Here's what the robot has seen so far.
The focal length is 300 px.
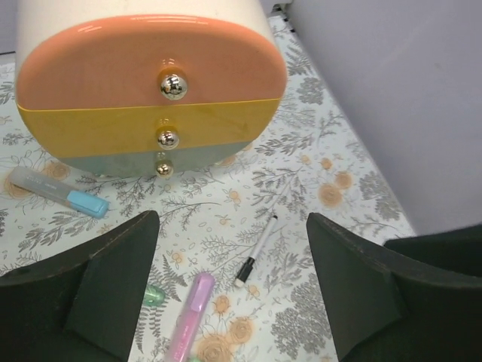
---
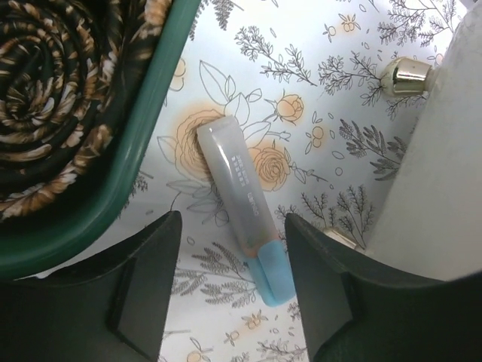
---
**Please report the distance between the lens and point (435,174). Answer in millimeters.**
127 mm

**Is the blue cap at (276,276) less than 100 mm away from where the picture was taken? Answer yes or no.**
no

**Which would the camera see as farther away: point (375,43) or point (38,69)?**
point (375,43)

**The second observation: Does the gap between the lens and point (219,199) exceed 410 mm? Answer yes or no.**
no

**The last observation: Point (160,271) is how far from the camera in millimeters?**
110 mm

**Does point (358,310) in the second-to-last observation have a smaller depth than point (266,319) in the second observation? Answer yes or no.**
yes

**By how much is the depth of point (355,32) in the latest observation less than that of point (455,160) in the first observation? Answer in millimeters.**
236 mm

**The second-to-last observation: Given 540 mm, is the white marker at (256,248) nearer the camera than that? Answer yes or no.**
yes

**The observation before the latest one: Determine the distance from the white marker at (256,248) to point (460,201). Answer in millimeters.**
321 mm

